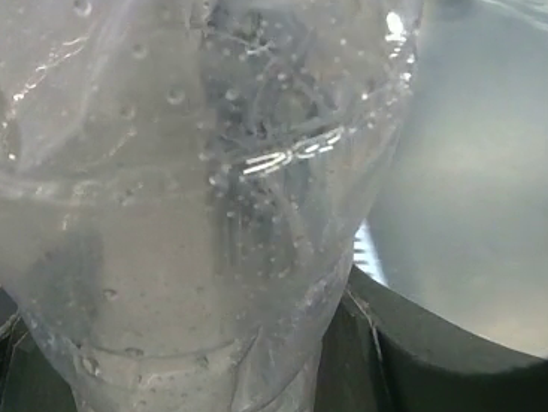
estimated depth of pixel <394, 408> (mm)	76
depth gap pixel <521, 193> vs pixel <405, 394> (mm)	507
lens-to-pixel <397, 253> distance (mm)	508
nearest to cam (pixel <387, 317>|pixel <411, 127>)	pixel <387, 317>
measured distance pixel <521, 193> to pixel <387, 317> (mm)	532
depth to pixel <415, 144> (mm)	592
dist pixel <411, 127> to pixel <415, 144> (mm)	21
